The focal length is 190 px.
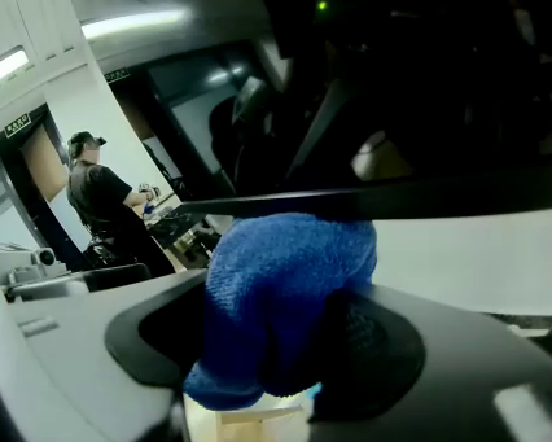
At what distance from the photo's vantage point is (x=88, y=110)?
53.93 inches

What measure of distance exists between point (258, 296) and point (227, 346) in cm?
2.7

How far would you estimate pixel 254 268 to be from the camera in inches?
3.29

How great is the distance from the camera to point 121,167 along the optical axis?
170.6 centimetres

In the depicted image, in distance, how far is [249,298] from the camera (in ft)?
0.269

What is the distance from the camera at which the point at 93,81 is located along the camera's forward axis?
4.305 feet

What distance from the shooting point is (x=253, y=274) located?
8.3cm

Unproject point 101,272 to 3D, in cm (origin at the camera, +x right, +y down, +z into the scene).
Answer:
(-20.3, 7.1, 18.7)

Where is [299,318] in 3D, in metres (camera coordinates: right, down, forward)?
(0.011, 0.043, 0.085)

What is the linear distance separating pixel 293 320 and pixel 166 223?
3.495 feet

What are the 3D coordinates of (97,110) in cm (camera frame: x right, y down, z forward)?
(-194.9, -110.3, 143.0)

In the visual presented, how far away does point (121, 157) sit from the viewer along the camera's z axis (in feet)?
5.528

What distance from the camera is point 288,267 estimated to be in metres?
0.086

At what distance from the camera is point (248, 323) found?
0.083 meters
